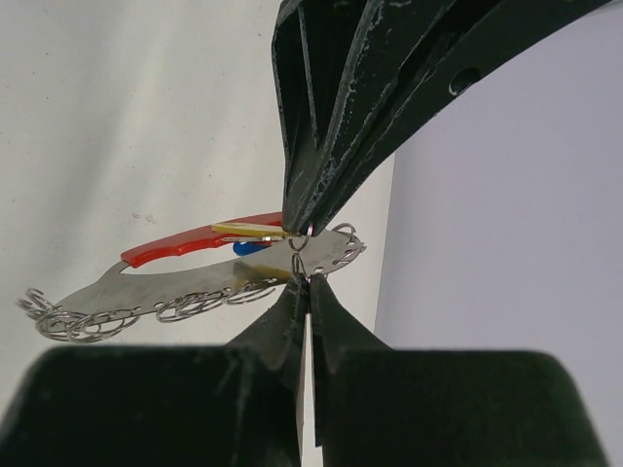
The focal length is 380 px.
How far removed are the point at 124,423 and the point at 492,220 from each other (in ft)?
2.40

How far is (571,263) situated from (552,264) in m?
0.03

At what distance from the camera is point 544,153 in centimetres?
66.6

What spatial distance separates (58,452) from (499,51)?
121 millimetres

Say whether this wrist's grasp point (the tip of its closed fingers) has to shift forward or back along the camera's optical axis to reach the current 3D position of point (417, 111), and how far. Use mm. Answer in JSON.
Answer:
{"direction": "back", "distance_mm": 33}

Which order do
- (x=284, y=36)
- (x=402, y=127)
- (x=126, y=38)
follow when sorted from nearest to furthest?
(x=402, y=127)
(x=284, y=36)
(x=126, y=38)

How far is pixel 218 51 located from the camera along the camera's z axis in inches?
15.59

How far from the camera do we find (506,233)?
65.9cm

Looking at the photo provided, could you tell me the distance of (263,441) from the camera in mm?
44

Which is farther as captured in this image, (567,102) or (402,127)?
(567,102)

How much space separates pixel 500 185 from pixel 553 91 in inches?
7.82

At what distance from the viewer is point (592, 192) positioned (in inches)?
23.97

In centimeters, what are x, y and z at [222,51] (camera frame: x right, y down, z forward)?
(-9.6, -19.7, 40.1)

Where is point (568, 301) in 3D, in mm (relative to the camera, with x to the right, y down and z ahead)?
(396, 101, 583)

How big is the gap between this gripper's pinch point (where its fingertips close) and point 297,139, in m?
0.06

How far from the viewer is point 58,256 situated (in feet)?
0.89

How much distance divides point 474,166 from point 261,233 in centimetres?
66.8

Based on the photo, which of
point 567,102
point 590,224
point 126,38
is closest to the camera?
point 126,38

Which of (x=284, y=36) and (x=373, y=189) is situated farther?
(x=373, y=189)

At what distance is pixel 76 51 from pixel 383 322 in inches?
24.56

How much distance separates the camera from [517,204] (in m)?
0.66

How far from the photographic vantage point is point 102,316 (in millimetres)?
166

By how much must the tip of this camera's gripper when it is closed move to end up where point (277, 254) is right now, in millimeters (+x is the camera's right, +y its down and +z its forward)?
(-14, -9, 20)

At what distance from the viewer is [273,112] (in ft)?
1.54

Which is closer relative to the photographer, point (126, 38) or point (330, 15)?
point (330, 15)

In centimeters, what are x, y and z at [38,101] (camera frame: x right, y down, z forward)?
(-19.1, -9.4, 26.1)

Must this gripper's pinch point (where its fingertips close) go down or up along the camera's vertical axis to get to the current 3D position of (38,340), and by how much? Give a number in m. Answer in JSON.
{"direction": "down", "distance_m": 0.054}
